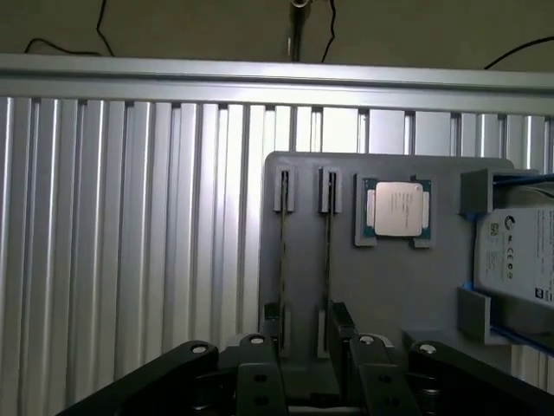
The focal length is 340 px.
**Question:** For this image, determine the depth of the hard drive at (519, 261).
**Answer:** 22.2 centimeters

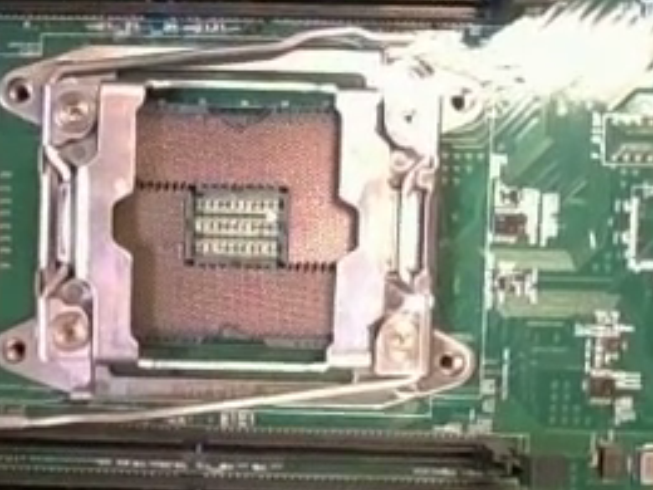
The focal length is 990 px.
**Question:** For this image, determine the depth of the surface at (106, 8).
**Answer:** 20.7 centimeters

